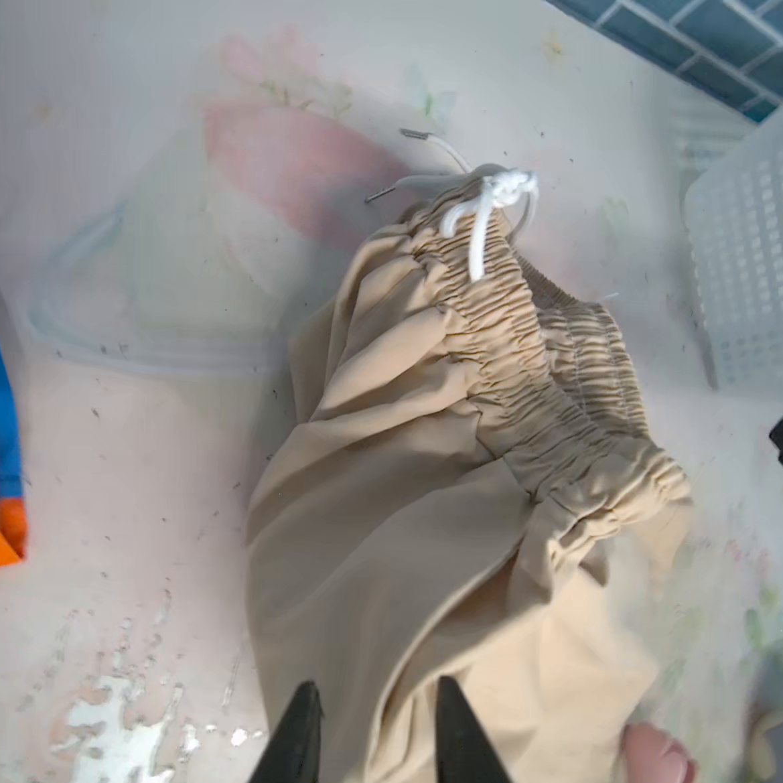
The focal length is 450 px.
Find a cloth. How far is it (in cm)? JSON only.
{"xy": [459, 470], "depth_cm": 19.4}
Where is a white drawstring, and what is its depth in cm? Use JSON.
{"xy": [508, 185], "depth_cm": 19.7}
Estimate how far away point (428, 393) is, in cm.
19.5
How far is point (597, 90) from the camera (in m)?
0.399
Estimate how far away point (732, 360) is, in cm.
43.2
